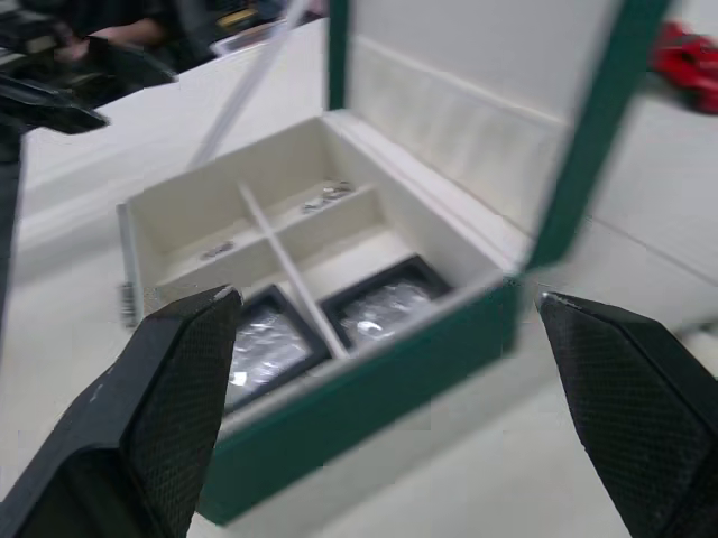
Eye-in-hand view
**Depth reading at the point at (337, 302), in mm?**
244 millimetres

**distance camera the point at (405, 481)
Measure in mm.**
194 millimetres

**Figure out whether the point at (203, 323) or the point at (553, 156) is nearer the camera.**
The point at (203, 323)

